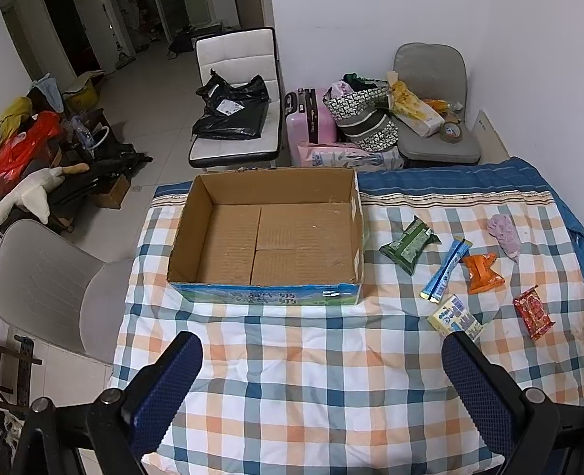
Operator: Report the depth value at the checkered cloth near (x=318, y=381). Use cm.
Robot: 46.0 centimetres
Operator: Estimate how far from the lens the red packet near (x=531, y=312) is. Use cm.
Robot: 45.2 centimetres
Operator: Please tell me whether the blue stick packet near (x=446, y=268) or the grey chair near (x=434, y=70) is farther from the camera.
Robot: The grey chair
Operator: Depth reading at the white chair near (x=237, y=150) (cm)?
Robot: 126.5 centimetres
Operator: Tell me how far into the scene the spot at (x=77, y=279) sits, measured from the camera. Use cm.
Robot: 93.4 centimetres
Operator: The red packet near (x=531, y=312) from the green packet near (x=408, y=245), distance (cm)?
Robot: 32.3 centimetres
Operator: Along the viewing direction, how far away is the orange packet near (x=482, y=272) (cm)?
Robot: 48.5 centimetres
